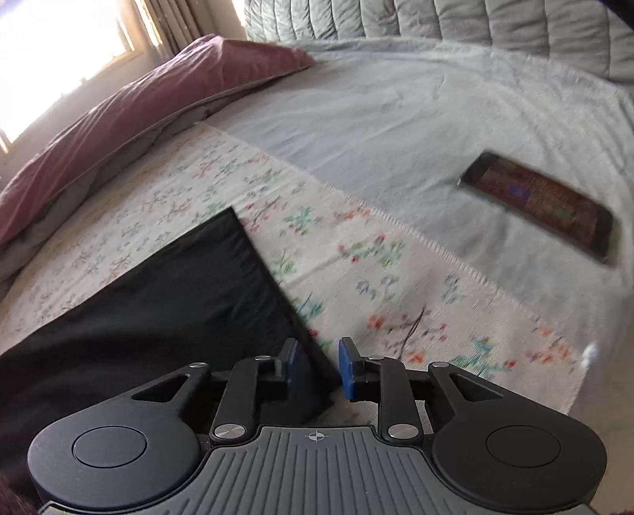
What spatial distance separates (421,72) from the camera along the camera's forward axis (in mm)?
479

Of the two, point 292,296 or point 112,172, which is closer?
point 292,296

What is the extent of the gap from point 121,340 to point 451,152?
38.2 centimetres

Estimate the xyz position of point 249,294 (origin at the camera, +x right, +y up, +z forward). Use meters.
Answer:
(-0.053, -0.014, 0.218)

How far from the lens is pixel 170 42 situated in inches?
56.65

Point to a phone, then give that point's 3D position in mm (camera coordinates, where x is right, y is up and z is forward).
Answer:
[539,202], at (194, 65, 204)

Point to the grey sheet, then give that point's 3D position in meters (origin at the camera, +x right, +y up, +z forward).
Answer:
(396, 118), at (0.105, 0.217, 0.359)

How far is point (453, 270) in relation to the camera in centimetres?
19.2

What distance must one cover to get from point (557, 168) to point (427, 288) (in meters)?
0.222

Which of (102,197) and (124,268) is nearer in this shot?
(124,268)

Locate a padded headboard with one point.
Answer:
(436, 20)

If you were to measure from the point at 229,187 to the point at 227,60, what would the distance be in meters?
0.533

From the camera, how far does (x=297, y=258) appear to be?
23.5 cm

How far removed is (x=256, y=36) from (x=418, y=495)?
1617 millimetres

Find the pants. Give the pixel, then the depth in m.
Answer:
(158,317), 0.226 m

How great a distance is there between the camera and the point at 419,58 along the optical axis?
0.526 m

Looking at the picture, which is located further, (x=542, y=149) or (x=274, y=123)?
(x=274, y=123)

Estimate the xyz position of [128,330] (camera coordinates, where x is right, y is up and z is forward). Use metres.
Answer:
(-0.175, -0.051, 0.225)

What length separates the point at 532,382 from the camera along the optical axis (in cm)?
12.7

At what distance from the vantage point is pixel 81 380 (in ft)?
0.658

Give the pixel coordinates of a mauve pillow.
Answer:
[138, 111]

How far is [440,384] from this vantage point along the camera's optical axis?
7.6 centimetres
